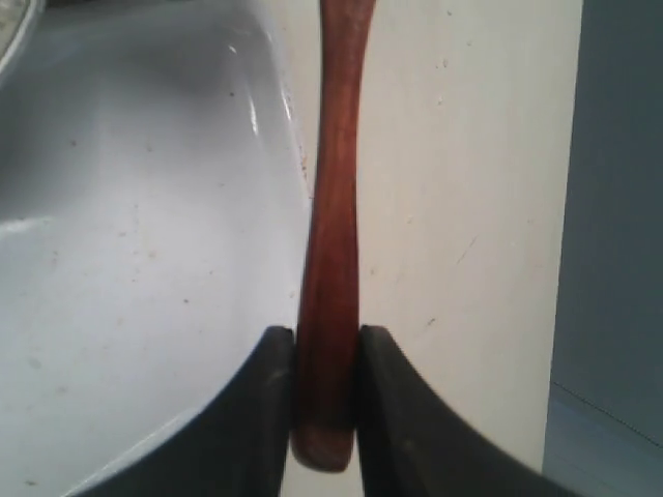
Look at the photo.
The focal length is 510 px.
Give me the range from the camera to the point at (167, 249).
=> 21.0 cm
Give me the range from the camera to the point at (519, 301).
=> 43.2 cm
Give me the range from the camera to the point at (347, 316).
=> 10.6 cm
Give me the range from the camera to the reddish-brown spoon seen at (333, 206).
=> 10.6 cm
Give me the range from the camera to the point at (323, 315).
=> 10.6 cm
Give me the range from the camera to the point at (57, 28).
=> 16.5 cm
